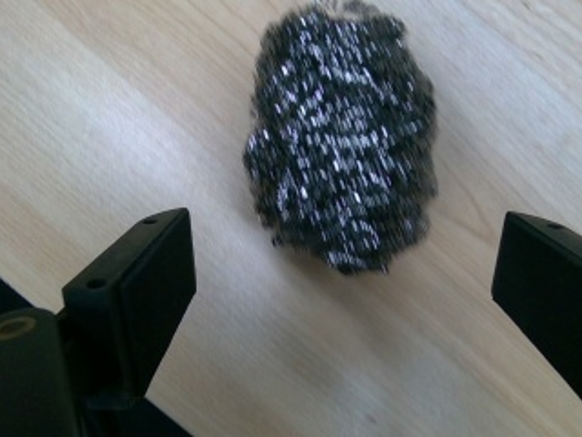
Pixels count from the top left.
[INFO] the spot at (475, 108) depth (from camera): 13 centimeters.
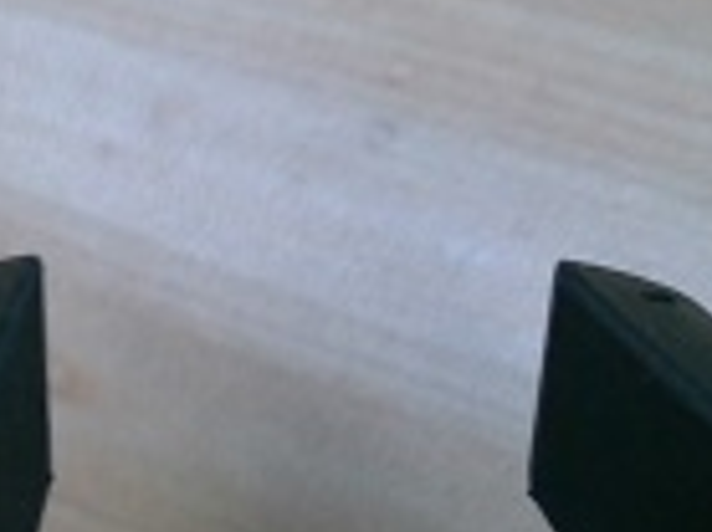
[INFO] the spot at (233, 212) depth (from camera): 15 centimeters.
